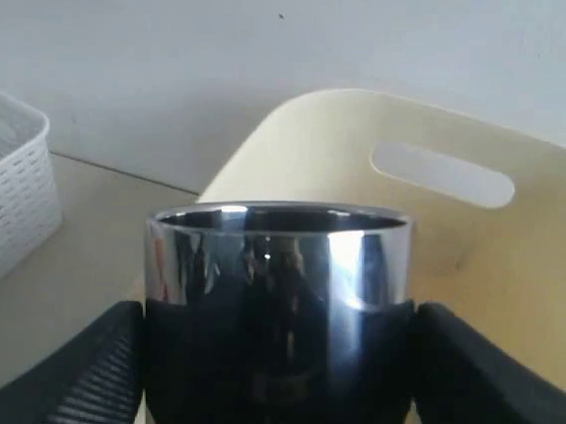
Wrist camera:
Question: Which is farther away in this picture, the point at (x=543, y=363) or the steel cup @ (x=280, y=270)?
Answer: Probably the point at (x=543, y=363).

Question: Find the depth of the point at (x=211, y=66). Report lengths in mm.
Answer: Its depth is about 296 mm.

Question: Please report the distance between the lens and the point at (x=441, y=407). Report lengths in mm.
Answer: Approximately 102 mm.

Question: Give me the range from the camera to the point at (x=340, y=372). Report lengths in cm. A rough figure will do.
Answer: Maybe 9 cm.

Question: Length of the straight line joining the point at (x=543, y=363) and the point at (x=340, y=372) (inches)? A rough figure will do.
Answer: They're about 8 in apart.

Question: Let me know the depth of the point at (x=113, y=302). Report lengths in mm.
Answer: It's 323 mm away.

